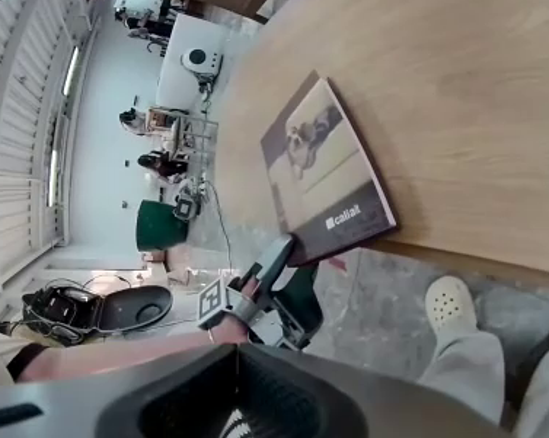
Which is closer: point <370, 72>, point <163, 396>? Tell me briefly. The nearer one is point <163, 396>.
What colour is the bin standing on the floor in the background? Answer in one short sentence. The bin is green.
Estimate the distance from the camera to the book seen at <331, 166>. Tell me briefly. 0.279 m from the camera.
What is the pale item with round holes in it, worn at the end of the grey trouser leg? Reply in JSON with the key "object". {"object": "clog shoe"}
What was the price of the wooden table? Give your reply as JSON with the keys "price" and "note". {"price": null, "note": "The price can't be told from the photo."}
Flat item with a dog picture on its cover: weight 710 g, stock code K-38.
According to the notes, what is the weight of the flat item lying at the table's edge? 710 g
